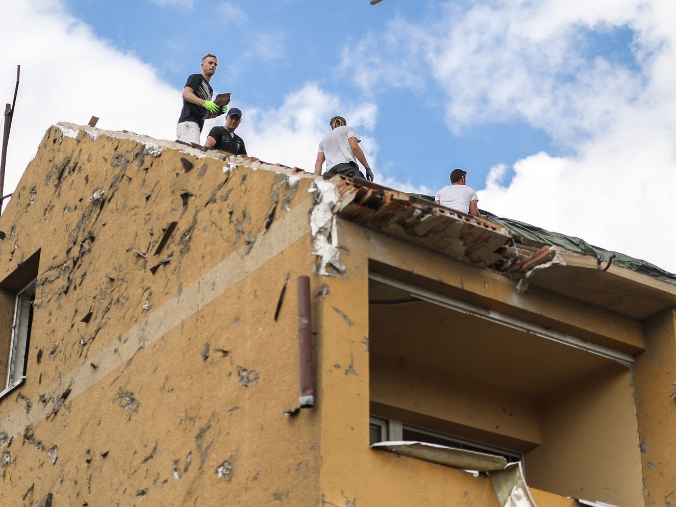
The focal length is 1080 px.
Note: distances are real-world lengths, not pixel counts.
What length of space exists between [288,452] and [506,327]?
2348mm

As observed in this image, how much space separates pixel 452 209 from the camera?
710 centimetres

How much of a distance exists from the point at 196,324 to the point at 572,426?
136 inches

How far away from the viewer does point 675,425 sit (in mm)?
8178

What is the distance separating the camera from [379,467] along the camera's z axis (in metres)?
6.57

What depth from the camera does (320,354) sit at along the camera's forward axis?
6.68m

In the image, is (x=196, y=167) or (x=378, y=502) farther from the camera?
(x=196, y=167)

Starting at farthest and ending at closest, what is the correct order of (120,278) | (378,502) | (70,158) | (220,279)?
(70,158), (120,278), (220,279), (378,502)

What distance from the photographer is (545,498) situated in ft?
24.1

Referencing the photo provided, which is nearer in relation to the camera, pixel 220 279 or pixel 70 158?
pixel 220 279

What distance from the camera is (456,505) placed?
22.4ft

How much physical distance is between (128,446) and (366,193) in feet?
9.40

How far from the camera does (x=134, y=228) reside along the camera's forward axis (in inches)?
367

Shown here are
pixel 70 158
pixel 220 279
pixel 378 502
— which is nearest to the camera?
pixel 378 502

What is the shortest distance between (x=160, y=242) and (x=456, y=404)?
2884mm

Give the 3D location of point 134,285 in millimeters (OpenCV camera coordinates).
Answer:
(-1707, 272, 9027)

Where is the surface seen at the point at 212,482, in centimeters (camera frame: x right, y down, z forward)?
(-83, 152, 714)

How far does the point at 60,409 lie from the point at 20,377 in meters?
1.93

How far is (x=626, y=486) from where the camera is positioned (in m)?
8.39

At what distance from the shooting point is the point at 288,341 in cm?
690

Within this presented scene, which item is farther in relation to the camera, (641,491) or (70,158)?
(70,158)

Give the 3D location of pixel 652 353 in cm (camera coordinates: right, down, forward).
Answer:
(251, 80, 864)

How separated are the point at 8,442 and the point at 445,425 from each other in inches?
160
